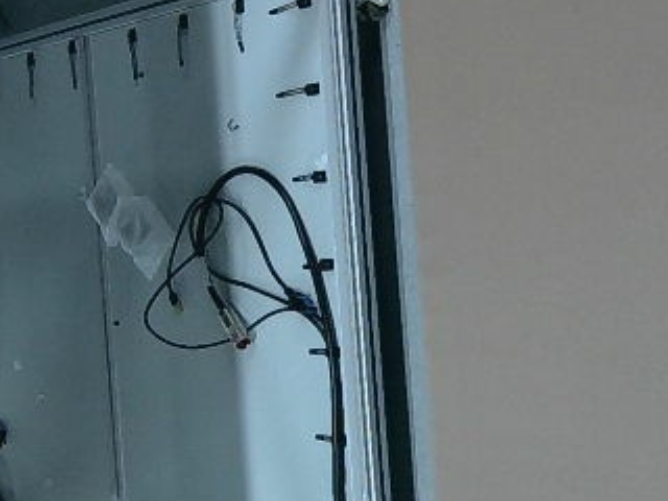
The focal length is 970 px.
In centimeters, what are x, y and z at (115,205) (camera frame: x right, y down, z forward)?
(-30.9, -6.5, 141.7)

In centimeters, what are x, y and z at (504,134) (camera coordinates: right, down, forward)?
(8.3, -5.6, 46.6)

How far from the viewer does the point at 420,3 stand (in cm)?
49.9

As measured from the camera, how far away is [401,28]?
1.658 ft

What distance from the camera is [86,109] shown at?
57.84 inches

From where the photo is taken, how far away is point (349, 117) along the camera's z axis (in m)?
1.149

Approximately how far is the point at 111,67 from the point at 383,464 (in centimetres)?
70.2

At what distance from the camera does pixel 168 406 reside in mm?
1336

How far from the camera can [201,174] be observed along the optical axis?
130.7 cm

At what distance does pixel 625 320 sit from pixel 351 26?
82.5 cm

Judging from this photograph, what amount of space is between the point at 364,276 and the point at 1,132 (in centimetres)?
76.4

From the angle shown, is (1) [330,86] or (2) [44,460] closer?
(1) [330,86]

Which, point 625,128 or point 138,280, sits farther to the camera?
point 138,280

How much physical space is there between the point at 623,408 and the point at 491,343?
7.2 centimetres

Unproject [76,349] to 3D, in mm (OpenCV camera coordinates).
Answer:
(-374, 144, 1464)

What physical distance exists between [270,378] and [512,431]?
782 mm

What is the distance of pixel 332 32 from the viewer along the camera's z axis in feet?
3.833

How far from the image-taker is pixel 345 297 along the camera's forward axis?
3.786ft

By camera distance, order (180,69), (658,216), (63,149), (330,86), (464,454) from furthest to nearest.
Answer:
(63,149)
(180,69)
(330,86)
(464,454)
(658,216)

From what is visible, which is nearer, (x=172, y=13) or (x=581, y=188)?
(x=581, y=188)

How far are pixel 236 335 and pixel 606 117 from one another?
881 millimetres

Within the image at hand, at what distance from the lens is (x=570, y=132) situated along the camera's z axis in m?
0.442

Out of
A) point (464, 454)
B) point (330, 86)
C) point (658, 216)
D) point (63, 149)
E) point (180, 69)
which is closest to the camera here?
point (658, 216)
